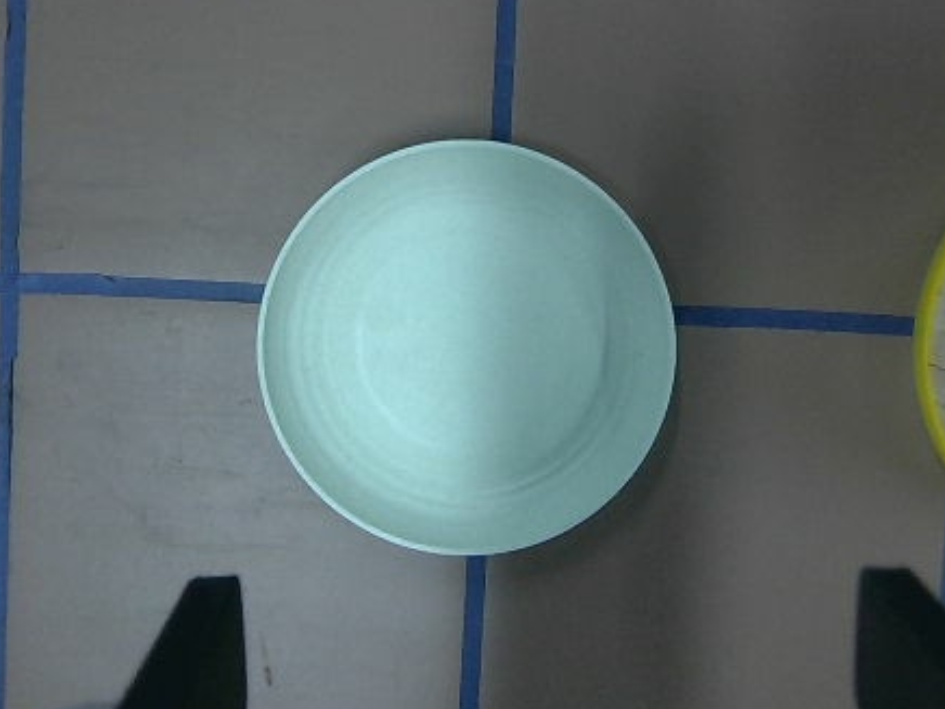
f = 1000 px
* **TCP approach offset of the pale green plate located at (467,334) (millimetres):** 342
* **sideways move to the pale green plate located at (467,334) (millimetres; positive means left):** 12
